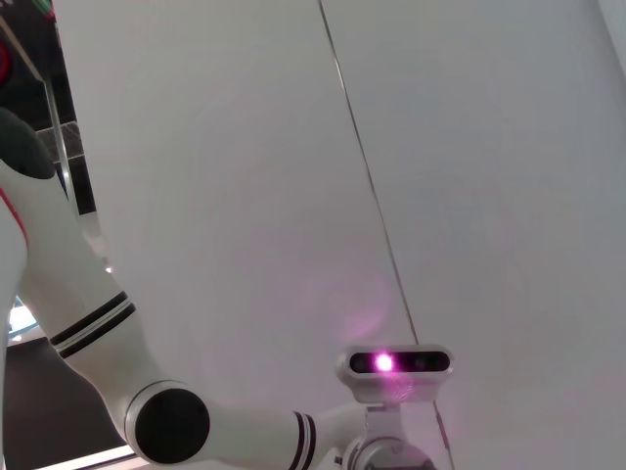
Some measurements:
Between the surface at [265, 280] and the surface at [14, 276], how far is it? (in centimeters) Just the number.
47.0

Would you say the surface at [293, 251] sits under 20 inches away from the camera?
no

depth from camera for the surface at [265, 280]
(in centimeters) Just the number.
84.8

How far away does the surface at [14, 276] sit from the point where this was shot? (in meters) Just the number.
0.396

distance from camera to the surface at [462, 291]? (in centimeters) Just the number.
83.8

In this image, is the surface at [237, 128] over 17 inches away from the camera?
yes

